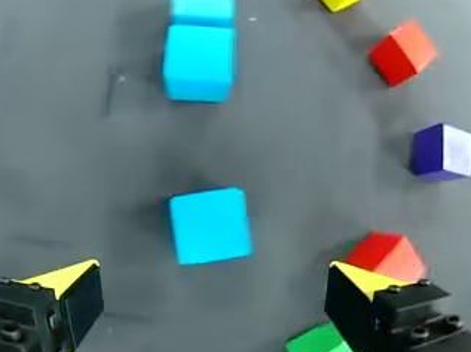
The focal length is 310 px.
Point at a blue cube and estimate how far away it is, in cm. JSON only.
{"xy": [210, 220], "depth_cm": 13.0}
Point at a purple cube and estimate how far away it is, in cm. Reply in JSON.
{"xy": [442, 156], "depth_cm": 14.9}
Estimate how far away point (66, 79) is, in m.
0.164
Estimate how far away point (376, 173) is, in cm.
17.2
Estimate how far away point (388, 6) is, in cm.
19.6
